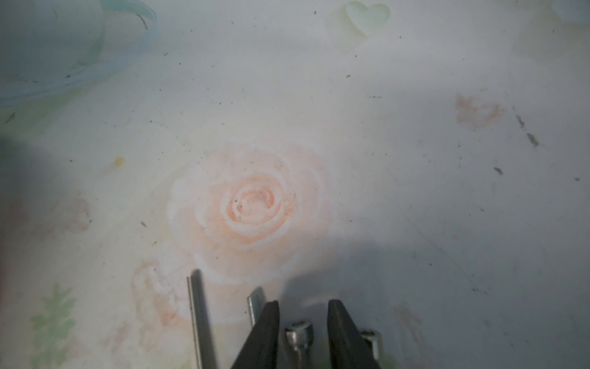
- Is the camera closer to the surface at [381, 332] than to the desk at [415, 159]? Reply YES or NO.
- YES
